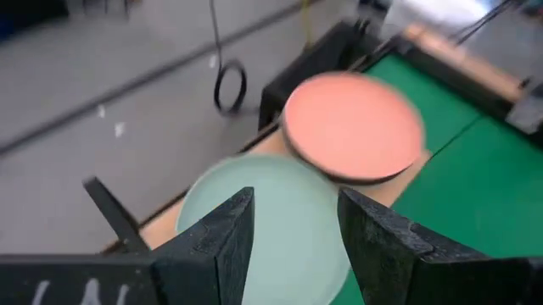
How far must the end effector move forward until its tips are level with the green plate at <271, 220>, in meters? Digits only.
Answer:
0.211
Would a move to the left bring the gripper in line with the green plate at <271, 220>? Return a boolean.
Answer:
true
